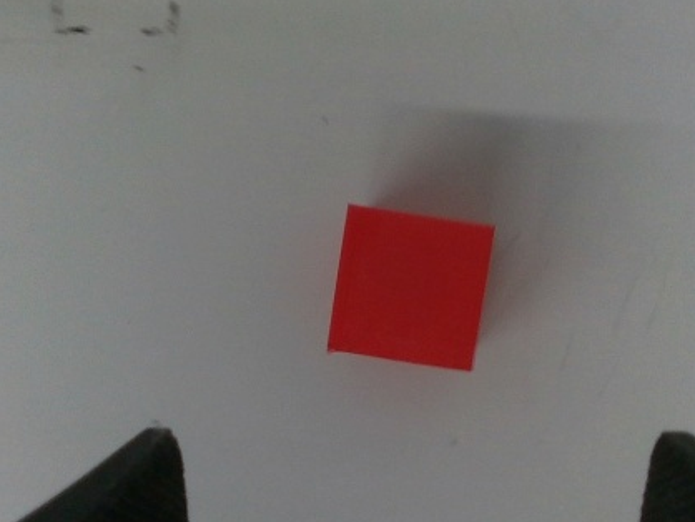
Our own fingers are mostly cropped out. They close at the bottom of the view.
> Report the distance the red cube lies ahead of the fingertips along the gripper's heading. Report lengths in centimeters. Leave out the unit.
13.7
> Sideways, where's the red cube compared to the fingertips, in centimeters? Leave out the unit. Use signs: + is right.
0.7
